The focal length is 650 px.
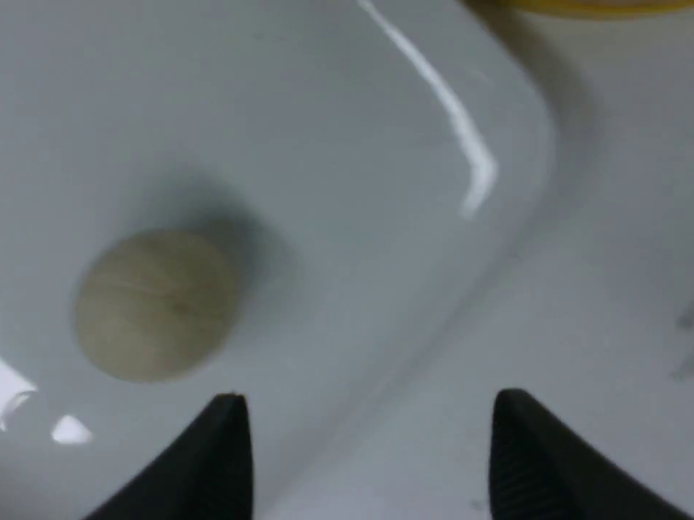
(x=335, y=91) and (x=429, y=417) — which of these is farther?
(x=429, y=417)

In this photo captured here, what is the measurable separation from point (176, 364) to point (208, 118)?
0.086 meters

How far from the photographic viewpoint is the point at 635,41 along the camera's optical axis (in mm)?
228

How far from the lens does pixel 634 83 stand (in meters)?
0.231

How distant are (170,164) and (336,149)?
5.9 cm

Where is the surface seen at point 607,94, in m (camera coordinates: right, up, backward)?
(0.091, 0.058, -0.232)

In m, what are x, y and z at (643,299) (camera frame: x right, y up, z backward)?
(0.110, -0.015, -0.245)

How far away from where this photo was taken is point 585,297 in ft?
0.804

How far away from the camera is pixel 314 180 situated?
23.2cm

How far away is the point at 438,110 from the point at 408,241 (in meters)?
0.046

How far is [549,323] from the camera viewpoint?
0.247 m

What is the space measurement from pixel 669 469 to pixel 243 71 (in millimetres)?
221

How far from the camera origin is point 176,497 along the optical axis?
0.265 ft

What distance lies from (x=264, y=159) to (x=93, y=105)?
6.3 centimetres

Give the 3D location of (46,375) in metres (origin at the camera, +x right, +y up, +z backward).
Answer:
(-0.113, -0.044, -0.246)

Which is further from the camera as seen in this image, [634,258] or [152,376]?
[634,258]

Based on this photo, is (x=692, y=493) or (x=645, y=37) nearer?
(x=645, y=37)

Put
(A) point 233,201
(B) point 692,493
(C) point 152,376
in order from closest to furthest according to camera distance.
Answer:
(C) point 152,376
(A) point 233,201
(B) point 692,493

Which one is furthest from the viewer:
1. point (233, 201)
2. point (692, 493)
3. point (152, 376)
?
point (692, 493)

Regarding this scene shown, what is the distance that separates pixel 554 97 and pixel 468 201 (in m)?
0.047

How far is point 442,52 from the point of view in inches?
8.73

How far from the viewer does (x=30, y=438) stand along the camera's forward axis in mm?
250

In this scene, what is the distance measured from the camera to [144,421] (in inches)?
9.71
